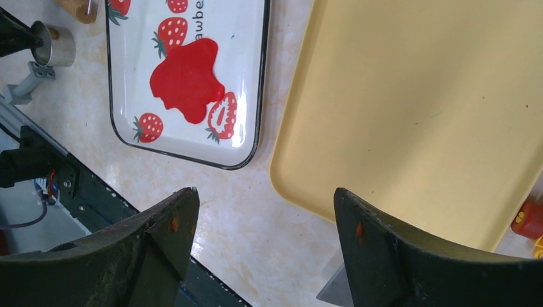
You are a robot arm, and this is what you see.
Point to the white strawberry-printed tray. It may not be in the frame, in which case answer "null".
(237, 64)
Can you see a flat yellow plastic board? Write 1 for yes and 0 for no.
1
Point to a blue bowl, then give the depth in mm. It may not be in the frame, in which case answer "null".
null
